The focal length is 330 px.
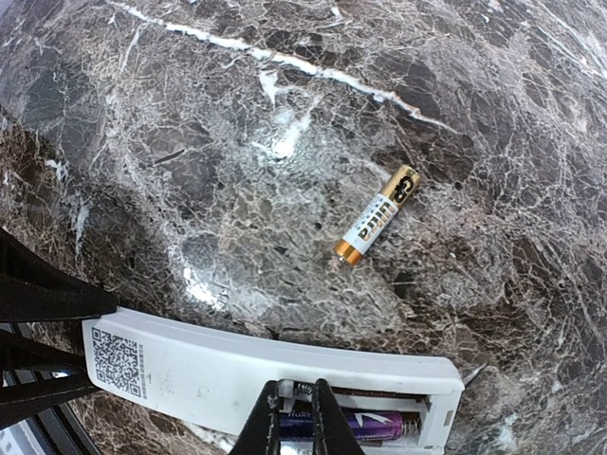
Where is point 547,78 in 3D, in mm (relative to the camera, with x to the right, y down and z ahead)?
(127, -75, 117)

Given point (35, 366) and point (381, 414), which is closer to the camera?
point (381, 414)

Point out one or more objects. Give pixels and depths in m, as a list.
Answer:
- purple battery (364, 426): 0.092 m
- loose battery (377, 227): 0.114 m

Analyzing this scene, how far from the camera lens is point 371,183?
4.96 inches

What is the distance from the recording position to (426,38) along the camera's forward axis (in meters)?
0.131

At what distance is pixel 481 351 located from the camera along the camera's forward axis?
0.107 meters

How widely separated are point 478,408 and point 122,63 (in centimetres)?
26.0

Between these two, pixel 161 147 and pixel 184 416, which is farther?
pixel 161 147

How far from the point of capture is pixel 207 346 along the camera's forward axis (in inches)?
4.10

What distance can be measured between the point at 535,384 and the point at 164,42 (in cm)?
25.8

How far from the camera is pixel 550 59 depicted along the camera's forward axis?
0.117 meters

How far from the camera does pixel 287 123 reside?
0.137 m

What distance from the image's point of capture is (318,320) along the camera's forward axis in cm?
12.2

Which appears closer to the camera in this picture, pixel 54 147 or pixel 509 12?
pixel 509 12

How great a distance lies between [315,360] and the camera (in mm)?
101

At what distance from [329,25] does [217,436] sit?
7.96 inches

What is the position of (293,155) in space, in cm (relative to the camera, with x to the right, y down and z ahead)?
(-0.1, -3.0, 13.4)

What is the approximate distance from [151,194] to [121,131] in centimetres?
4.6
